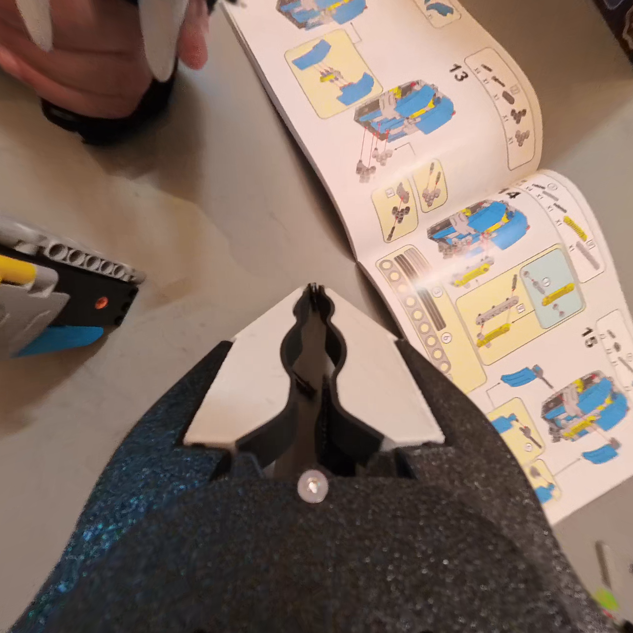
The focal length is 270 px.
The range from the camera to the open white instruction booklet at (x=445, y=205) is 0.16 m.
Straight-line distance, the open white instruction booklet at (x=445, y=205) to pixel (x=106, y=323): 0.20 m.
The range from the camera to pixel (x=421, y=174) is 0.15 m.
